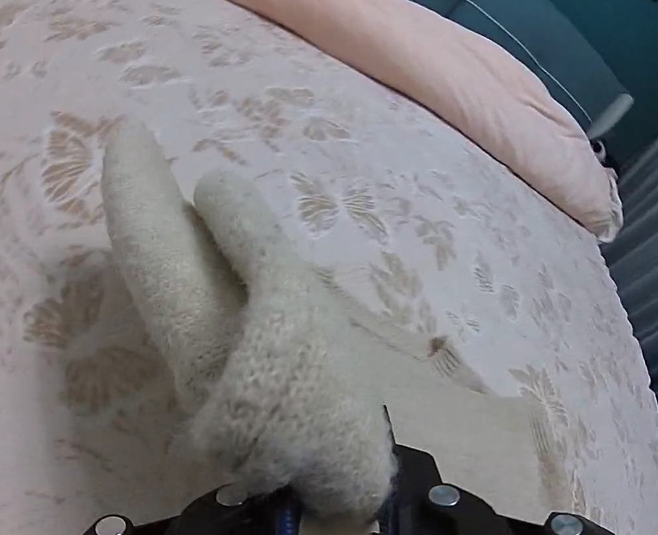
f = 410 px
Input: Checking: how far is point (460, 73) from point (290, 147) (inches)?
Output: Around 28.0 in
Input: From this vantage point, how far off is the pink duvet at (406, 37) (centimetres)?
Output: Around 86.0 cm
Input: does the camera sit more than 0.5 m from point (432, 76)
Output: Yep
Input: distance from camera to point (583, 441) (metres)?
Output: Around 0.505 m
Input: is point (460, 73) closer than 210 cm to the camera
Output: Yep
